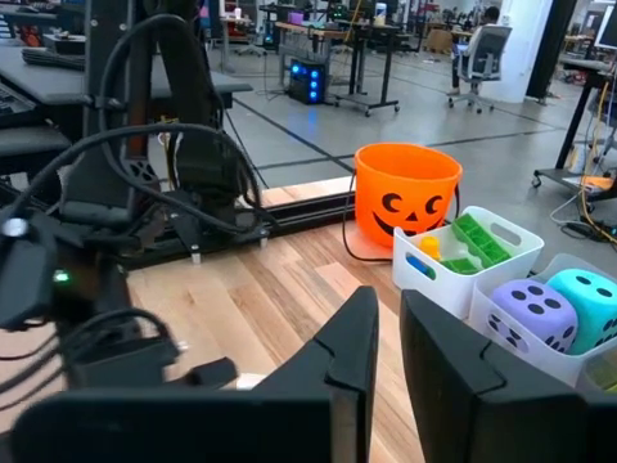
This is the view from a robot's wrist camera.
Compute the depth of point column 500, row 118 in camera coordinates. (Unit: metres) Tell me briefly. In camera coordinates, point column 500, row 118 has a depth of 5.17 m.
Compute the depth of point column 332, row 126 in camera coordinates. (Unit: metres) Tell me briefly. In camera coordinates, point column 332, row 126 has a depth of 4.46 m.
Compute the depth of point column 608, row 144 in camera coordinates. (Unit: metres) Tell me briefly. In camera coordinates, point column 608, row 144 has a depth of 3.25 m.
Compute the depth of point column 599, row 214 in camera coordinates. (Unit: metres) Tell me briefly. In camera coordinates, point column 599, row 214 has a depth of 2.88 m.
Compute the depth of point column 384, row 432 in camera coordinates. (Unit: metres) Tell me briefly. In camera coordinates, point column 384, row 432 has a depth of 0.39 m.
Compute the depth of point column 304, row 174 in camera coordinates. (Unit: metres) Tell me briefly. In camera coordinates, point column 304, row 174 has a depth of 3.25 m.
